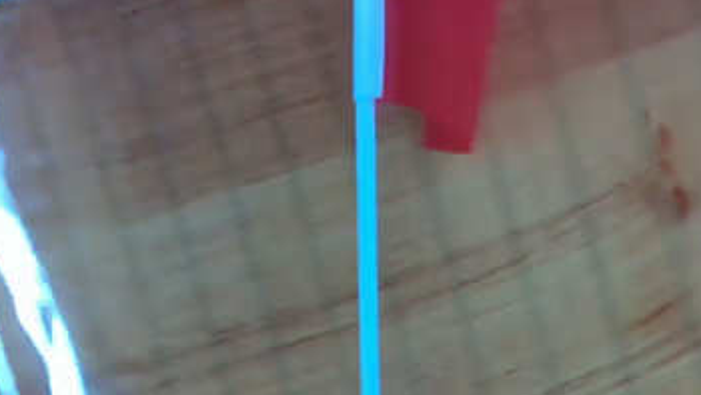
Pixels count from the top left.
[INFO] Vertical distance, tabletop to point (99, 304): 0 mm.
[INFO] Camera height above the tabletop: 513 mm.
